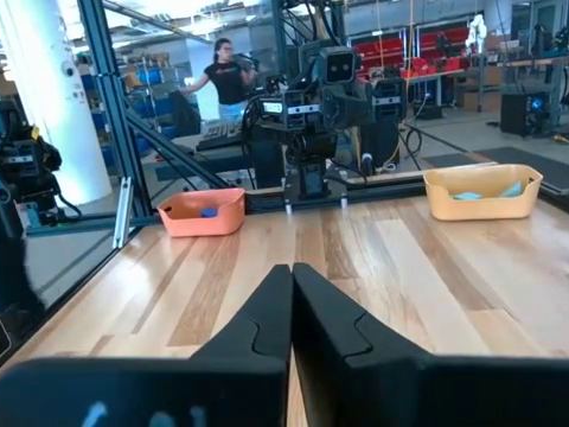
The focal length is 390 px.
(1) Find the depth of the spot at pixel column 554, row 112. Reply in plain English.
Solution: Roughly 443 centimetres.
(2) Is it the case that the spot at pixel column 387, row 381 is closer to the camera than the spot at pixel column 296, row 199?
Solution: Yes.
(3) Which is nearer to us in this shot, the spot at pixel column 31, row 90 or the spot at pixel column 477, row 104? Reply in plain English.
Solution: The spot at pixel column 31, row 90 is closer to the camera.
